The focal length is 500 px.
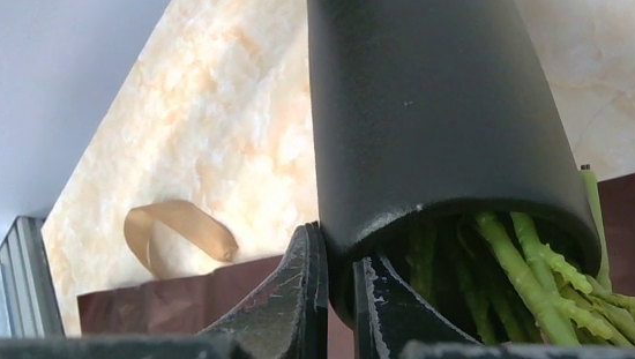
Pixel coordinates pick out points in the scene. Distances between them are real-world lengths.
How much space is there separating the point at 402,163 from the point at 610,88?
6.53 inches

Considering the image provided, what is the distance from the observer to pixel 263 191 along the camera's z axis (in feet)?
1.250

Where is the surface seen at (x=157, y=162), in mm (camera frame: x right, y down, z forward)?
(-152, -17, 489)

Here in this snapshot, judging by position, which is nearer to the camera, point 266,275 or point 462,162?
point 462,162

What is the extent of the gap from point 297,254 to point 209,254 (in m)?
0.302

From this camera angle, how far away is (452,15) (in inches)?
5.85

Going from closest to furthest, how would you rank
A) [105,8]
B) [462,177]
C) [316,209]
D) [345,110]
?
[462,177]
[345,110]
[316,209]
[105,8]

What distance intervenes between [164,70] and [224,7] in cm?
9.8

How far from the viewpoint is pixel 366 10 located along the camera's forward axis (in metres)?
0.163

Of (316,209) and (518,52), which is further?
(316,209)

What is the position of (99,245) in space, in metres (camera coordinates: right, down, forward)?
(-0.225, 0.068, 0.538)

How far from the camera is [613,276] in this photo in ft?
0.700

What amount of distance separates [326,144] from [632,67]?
168 mm

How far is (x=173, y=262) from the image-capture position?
443mm

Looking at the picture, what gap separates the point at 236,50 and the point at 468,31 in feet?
1.044

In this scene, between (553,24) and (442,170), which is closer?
(442,170)

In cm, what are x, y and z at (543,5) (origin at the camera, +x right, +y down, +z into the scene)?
(12.1, -9.3, 25.5)

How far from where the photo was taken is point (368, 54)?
150 millimetres

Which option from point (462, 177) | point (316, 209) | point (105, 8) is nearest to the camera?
point (462, 177)

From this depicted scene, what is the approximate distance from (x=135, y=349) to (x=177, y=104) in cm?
47.2

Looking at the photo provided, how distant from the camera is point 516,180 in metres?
0.110

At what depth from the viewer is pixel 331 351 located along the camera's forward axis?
0.282 feet

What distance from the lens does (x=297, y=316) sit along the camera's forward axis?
0.082 metres
